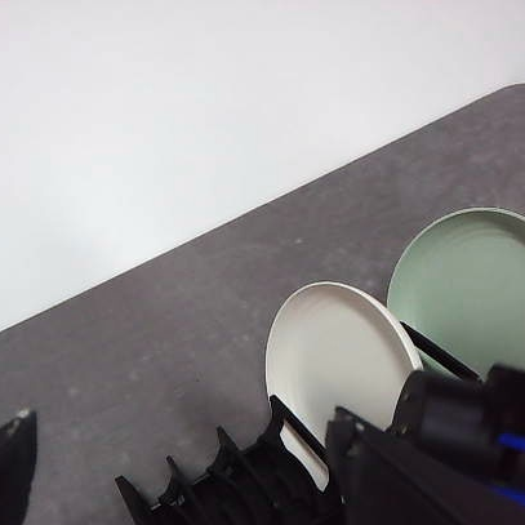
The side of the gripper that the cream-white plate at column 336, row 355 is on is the right.
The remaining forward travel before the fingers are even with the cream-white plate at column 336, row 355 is 381 mm.
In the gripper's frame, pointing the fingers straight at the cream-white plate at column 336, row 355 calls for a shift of 141 mm right and 158 mm down.
